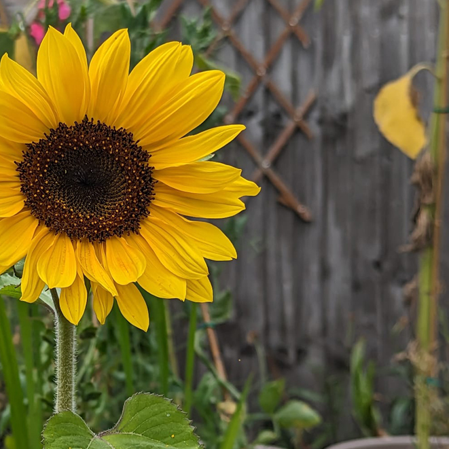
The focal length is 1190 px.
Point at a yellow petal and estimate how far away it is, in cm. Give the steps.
Pixel: (198, 202)
Edge pixels: (153, 198), (244, 208)
Size in the image = √((244 - 153)² + (208 - 198)²) = 92 px
Physical size ≈ 4.7 cm
Depth = focal length × physical size / size in the image = 1190 × 4.7 / 92 = 60.8 cm
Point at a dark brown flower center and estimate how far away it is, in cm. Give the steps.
Pixel: (87, 181)
Edge pixels: (15, 163), (152, 196)
Size in the image = √((152 - 15)² + (196 - 163)²) = 141 px
Physical size ≈ 7.1 cm
Depth = focal length × physical size / size in the image = 1190 × 7.1 / 141 = 59.9 cm
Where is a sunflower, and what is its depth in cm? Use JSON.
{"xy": [91, 175], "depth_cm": 60.0}
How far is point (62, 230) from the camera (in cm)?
59.6
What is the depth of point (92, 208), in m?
0.598
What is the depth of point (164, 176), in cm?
60.6
